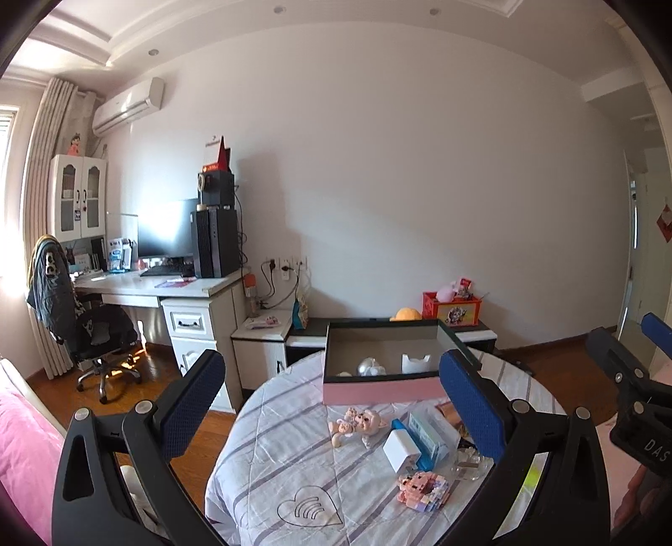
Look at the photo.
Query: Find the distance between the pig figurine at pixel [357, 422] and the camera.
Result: 12.4 inches.
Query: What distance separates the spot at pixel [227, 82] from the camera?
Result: 54.1 inches.
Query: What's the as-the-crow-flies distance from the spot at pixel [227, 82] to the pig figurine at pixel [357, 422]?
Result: 81.6 inches.
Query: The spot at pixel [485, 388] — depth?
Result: 3.0 inches.
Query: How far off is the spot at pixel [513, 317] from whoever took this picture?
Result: 62.4 inches.
